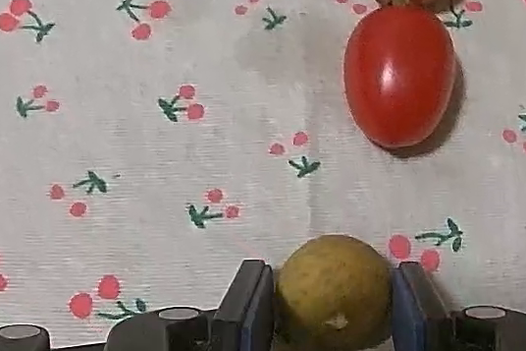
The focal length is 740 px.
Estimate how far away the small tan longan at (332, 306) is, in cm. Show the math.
Real size ≈ 2.5 cm
Edge pixels: (332, 350), (334, 234)
Size in the image = √((334 - 332)² + (350 - 234)²) = 116 px
Distance from the camera = focal length · real size / size in the image = 740 · 2.5 / 116 = 15.9 cm
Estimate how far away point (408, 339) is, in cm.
12.0
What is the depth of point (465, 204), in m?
0.192
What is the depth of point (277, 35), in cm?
21.1
